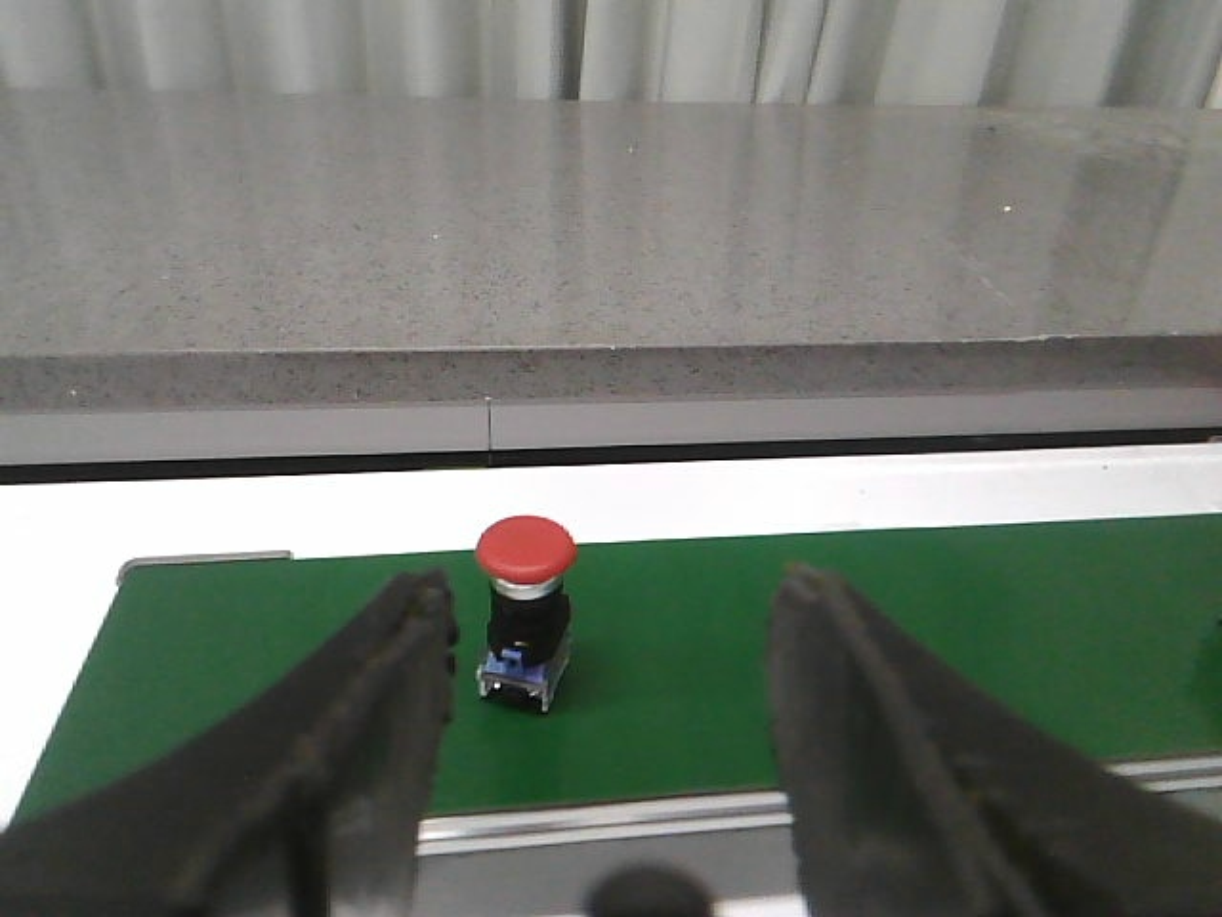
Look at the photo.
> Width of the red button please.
Around 3.9 centimeters, I'd say.
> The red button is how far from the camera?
The depth is 36.4 centimeters.
